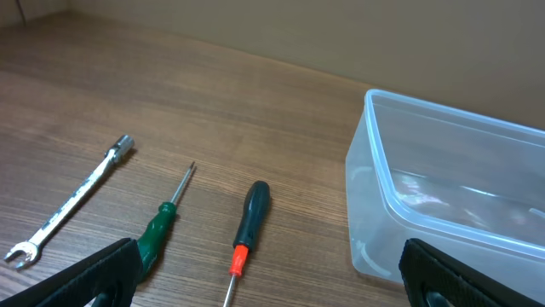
After turning the image 90 degrees counterclockwise, is the black-handled screwdriver located at (258, 196) below or above the green-handled screwdriver located at (152, 239)? above
Numbering them 1 and 2 from the left in this photo, which gets number 1, the black-handled screwdriver located at (258, 196) or the green-handled screwdriver located at (152, 239)? the green-handled screwdriver
